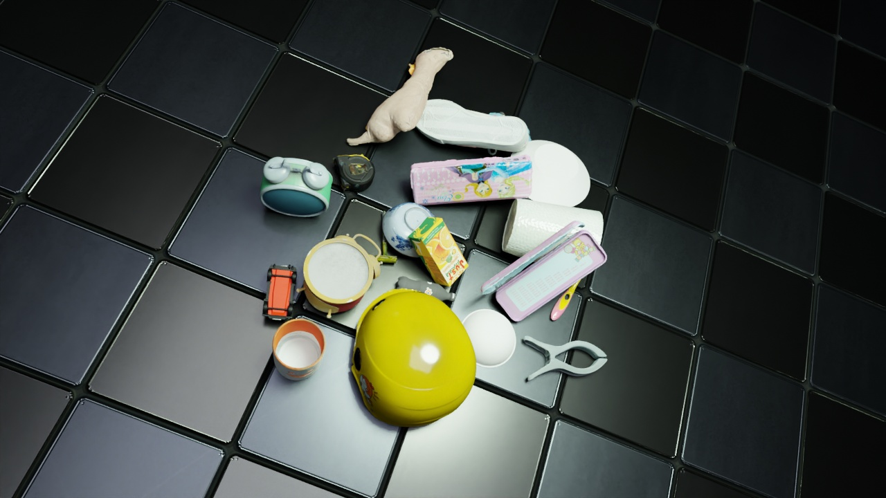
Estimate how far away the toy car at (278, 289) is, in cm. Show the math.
Endpoints: (283, 265), (277, 320)
Real span ≈ 9.6 cm
Span in the image = √((283 - 277)² + (320 - 265)²) = 55 px
Focal length ≈ 640 px
Depth = focal length × real span / span in the image = 640 × 9.6 / 55 = 111.7 cm
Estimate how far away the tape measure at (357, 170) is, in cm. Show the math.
Endpoints: (335, 171), (375, 171)
Real span ≈ 7.5 cm
Span in the image = 375 - 335 = 40 px
Depth = focal length × real span / span in the image = 640 × 7.5 / 40 = 120.0 cm
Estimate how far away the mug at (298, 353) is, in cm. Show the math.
Endpoints: (298, 318), (298, 380)
Real span ≈ 10.2 cm
Span in the image = 380 - 318 = 62 px
Depth = focal length × real span / span in the image = 640 × 10.2 / 62 = 105.3 cm
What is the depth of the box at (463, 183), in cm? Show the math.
Endpoints: (410, 184), (532, 175)
Real span ≈ 23.8 cm
Span in the image = √((532 - 410)² + (184 - 175)²) = 122 px
Depth = focal length × real span / span in the image = 640 × 23.8 / 122 = 124.9 cm
